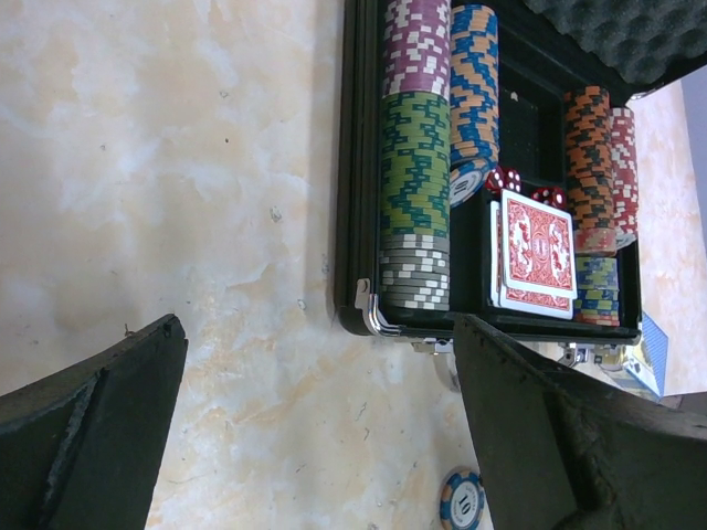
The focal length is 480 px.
Point x=253, y=235 — depth?
A: 39.5cm B: 68.6cm C: 119.3cm D: 22.7cm
D
Quick one: point x=569, y=495 or point x=486, y=148, which is farther out from the camera?
A: point x=569, y=495 B: point x=486, y=148
B
What's the distance to point x=556, y=268 from the camera position?
A: 56.6cm B: 34.1cm C: 20.5cm
B
closer to camera: point x=207, y=78 or point x=540, y=478?
A: point x=207, y=78 B: point x=540, y=478
B
Give me the depth of point x=14, y=327.
A: 25.5cm B: 16.2cm
B
Determine the distance from point x=486, y=148 to point x=569, y=495.
A: 21.9cm B: 46.7cm C: 68.1cm D: 32.0cm
A
